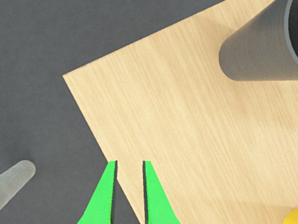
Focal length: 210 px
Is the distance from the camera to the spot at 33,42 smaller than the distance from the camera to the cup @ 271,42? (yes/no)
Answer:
No
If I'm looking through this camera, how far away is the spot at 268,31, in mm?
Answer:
168
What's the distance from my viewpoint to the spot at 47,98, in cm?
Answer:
96.8
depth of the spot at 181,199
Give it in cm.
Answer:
24.1
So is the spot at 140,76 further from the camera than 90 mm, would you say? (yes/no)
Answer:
Yes
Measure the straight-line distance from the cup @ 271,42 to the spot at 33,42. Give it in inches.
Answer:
40.6
